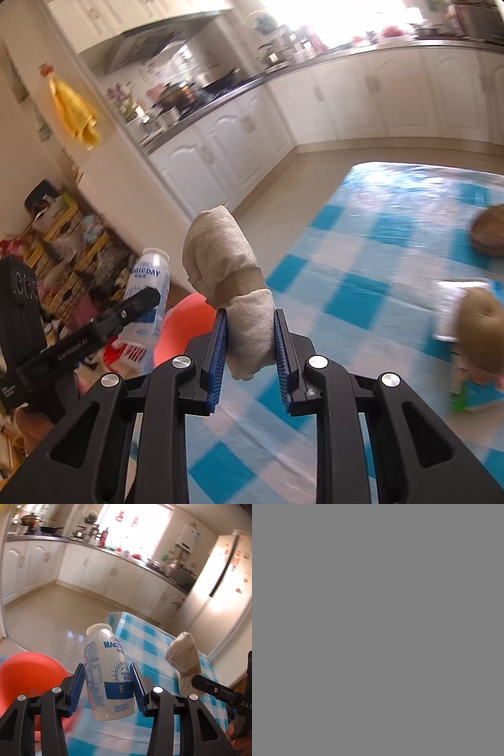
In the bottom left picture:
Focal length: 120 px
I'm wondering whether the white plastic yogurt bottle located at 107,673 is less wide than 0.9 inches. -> Nope
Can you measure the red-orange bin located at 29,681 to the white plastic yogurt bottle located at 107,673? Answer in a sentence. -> The real-world distance between the red-orange bin located at 29,681 and the white plastic yogurt bottle located at 107,673 is approximately 13.3 inches.
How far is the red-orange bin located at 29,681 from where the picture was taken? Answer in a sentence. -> The depth of the red-orange bin located at 29,681 is 12.0 inches.
